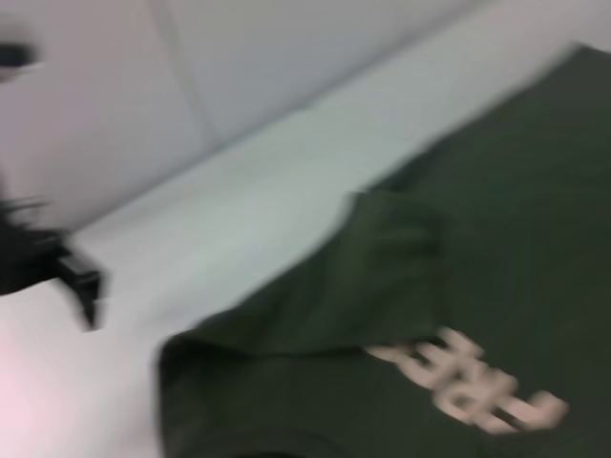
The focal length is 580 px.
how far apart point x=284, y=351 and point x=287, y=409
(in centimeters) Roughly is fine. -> The actual distance between point x=284, y=351 and point x=287, y=409 is close to 6 cm.
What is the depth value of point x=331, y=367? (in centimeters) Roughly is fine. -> Along the camera's viewing axis, point x=331, y=367 is 46 cm out.
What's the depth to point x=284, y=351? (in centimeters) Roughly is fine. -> The z-distance from the camera to point x=284, y=351 is 49 cm.
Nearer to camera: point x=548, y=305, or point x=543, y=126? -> Comparing point x=548, y=305 and point x=543, y=126, the smaller distance from the camera belongs to point x=548, y=305.
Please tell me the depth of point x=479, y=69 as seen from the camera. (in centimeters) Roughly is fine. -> Point x=479, y=69 lies at roughly 84 cm from the camera.
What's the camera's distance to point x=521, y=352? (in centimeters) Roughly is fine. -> From where the picture was taken, point x=521, y=352 is about 42 cm away.
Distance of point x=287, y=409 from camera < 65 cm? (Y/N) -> Y
